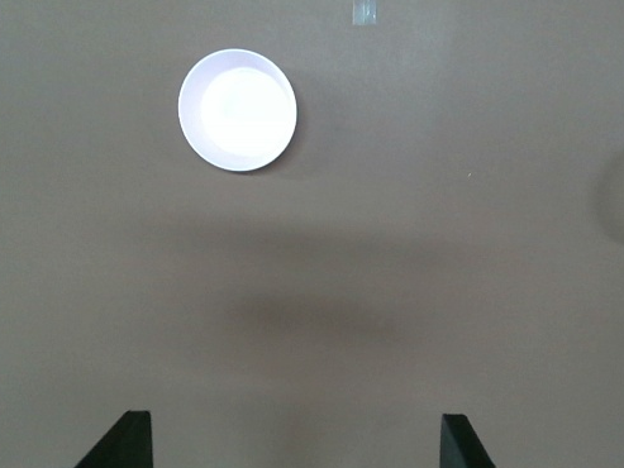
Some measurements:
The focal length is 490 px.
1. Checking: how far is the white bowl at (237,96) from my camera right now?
52.8 centimetres
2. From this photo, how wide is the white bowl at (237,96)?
12.1 centimetres
